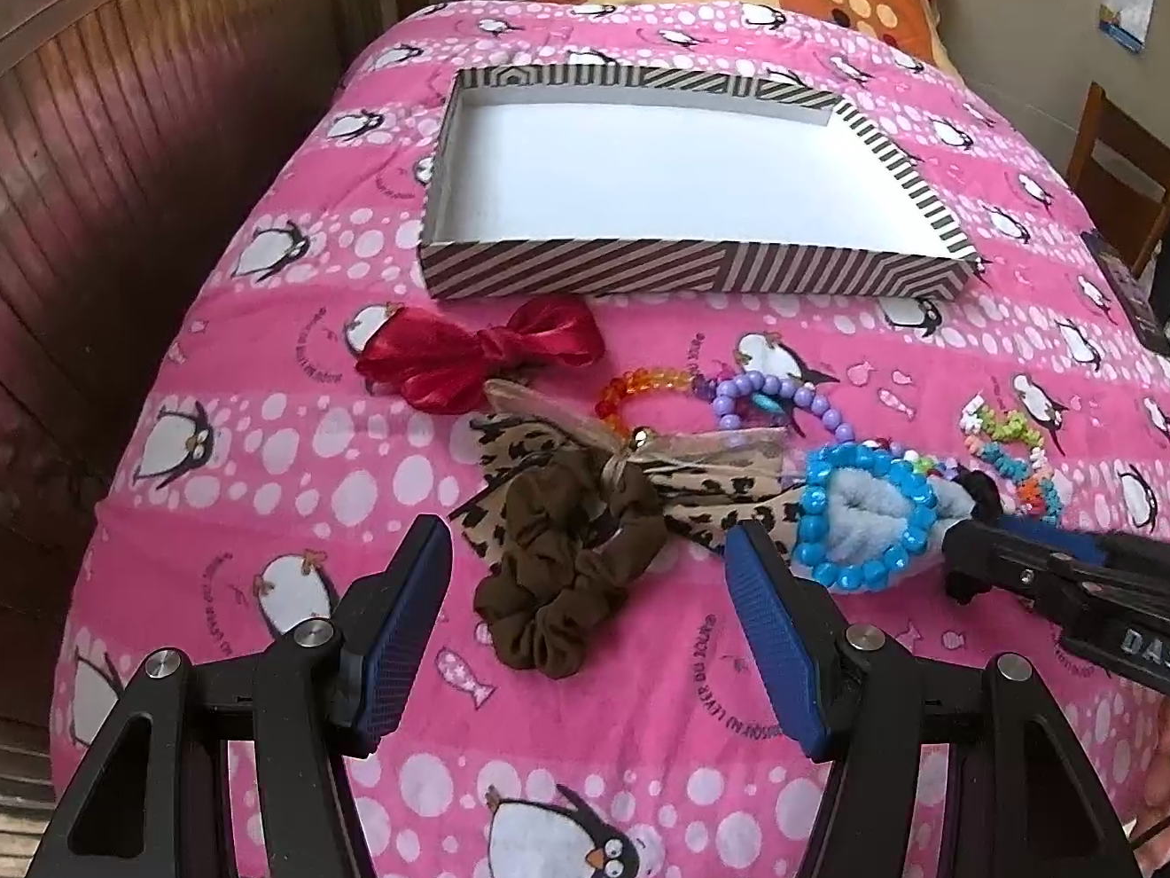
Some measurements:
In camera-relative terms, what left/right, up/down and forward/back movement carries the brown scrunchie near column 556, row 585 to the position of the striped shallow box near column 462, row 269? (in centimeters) 4.8 left, then 12.3 up, then 7.5 forward
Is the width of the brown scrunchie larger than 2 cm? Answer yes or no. Yes.
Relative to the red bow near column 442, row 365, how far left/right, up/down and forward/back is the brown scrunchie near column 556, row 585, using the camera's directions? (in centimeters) 5.0 right, then 7.6 down, then 4.9 back
